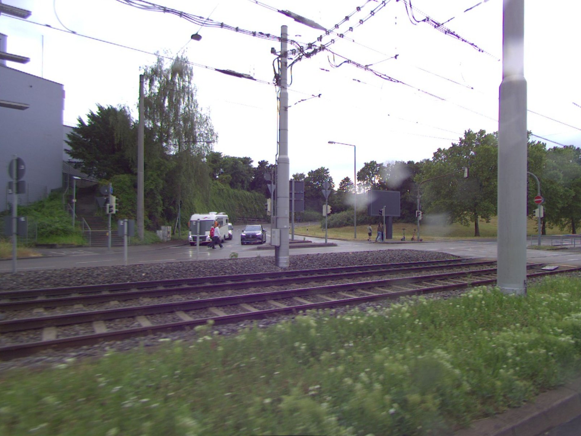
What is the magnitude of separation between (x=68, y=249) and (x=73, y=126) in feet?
72.0

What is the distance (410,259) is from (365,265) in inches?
118

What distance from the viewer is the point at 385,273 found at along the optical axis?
987 cm

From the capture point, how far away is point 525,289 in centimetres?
600

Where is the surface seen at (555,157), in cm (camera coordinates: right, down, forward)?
(4838, -1055, 6502)

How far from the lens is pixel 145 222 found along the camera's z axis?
32.8m

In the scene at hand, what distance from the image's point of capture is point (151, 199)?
33.2 meters

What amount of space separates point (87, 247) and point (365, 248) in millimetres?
17094

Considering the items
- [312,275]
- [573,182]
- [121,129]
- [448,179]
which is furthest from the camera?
[573,182]

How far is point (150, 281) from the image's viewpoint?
956 centimetres

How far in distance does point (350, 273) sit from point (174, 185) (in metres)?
28.3

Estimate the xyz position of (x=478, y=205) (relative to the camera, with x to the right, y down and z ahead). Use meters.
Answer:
(26.79, -1.67, 50.94)

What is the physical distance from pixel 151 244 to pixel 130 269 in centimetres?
1814

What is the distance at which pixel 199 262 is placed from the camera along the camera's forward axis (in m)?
11.6

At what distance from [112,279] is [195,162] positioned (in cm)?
3315

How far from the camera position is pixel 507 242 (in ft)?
21.1

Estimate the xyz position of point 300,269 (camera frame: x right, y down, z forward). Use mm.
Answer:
(331, 1681, 12164)

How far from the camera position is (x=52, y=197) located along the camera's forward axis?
122ft

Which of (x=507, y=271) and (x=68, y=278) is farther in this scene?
(x=68, y=278)

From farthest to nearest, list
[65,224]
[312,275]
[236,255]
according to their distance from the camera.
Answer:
[65,224] → [236,255] → [312,275]

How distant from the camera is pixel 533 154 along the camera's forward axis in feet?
192

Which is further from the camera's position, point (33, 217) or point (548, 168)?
point (548, 168)

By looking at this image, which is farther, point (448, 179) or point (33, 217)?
point (448, 179)
